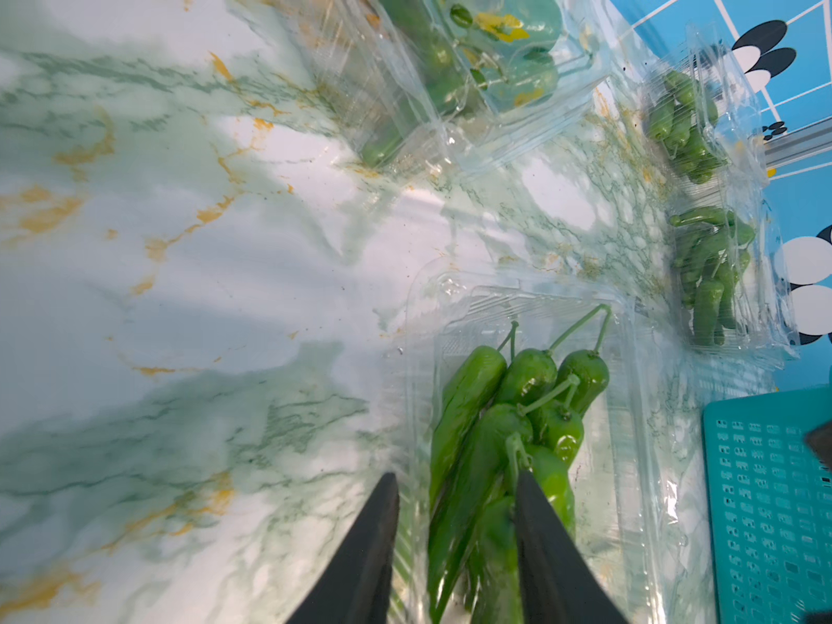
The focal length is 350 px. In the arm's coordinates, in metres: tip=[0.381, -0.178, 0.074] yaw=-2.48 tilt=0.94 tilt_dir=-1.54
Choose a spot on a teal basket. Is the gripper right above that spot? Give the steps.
Teal basket: at (806, 555)
Going straight down, the gripper lands at: (353, 456)
Error right in the image ≈ 0.339 m
Error up in the image ≈ -0.095 m
Image right, in the arm's axes = (cos(yaw), sin(yaw)) = (cos(-2.48), sin(-2.48)) = (-0.789, -0.614)
Image up, in the arm's axes = (-sin(yaw), cos(yaw)) = (0.614, -0.789)
Move = error right * image right + error up * image up = 0.339 * (-0.789, -0.614) + (-0.095) * (0.614, -0.789) = (-0.326, -0.133) m
New position = tip + move = (0.381, -0.178) + (-0.326, -0.133) = (0.055, -0.311) m
Length of the move = sqrt((-0.326)^2 + (-0.133)^2) = 0.352 m
Lined up (within 0.02 m)? 0.352 >= 0.02, so no
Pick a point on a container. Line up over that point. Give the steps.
Container: at (463, 306)
Going straight down, the gripper lands at: (353, 456)
Error right in the image ≈ 0.057 m
Error up in the image ≈ 0.065 m
Image right, in the arm's axes = (cos(yaw), sin(yaw)) = (cos(-2.48), sin(-2.48)) = (-0.789, -0.614)
Image up, in the arm's axes = (-sin(yaw), cos(yaw)) = (0.614, -0.789)
Move = error right * image right + error up * image up = 0.057 * (-0.789, -0.614) + 0.065 * (0.614, -0.789) = (-0.005, -0.086) m
New position = tip + move = (0.381, -0.178) + (-0.005, -0.086) = (0.376, -0.264) m
Length of the move = sqrt((-0.005)^2 + (-0.086)^2) = 0.086 m
Lined up already (within 0.02 m)? 0.086 >= 0.02, so no
